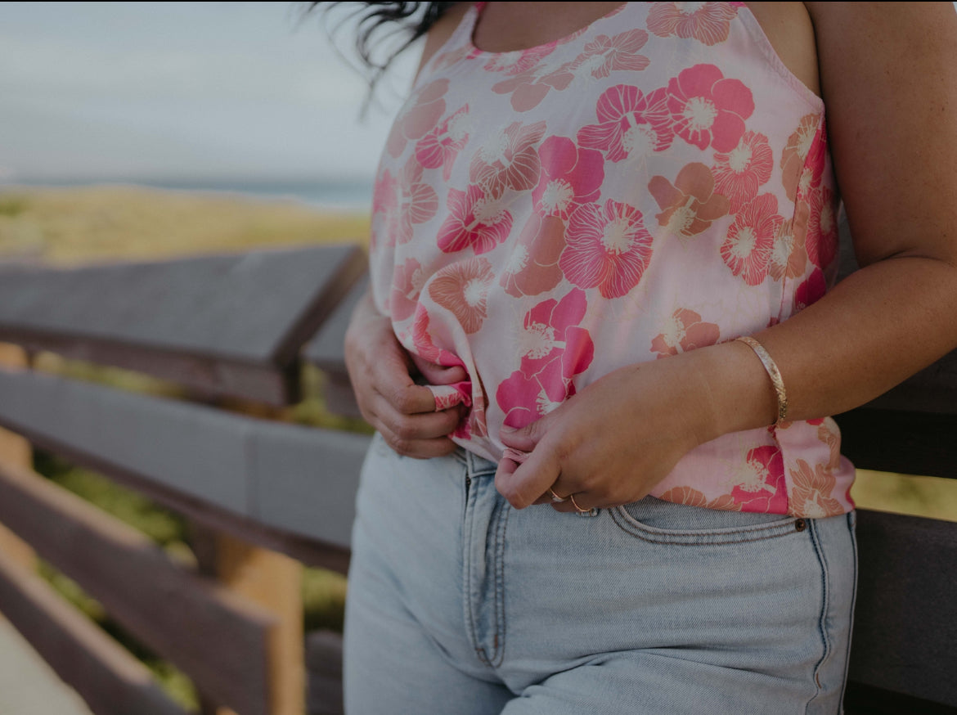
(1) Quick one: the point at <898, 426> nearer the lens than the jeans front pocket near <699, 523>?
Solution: No.
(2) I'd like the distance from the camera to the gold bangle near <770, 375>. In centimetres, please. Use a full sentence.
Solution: The camera is separated from the gold bangle near <770, 375> by 55.0 cm.
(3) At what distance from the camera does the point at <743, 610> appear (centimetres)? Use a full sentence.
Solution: Seen from the camera, the point at <743, 610> lies at a depth of 57.5 cm.
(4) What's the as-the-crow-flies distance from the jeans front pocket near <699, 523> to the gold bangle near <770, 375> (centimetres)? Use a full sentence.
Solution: Going straight from the jeans front pocket near <699, 523> to the gold bangle near <770, 375> covers 11.2 cm.
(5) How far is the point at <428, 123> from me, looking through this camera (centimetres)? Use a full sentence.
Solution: Relative to the camera, the point at <428, 123> sits at a depth of 70.1 cm.
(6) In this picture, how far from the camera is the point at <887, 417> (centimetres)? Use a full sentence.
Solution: Seen from the camera, the point at <887, 417> lies at a depth of 73.2 cm.
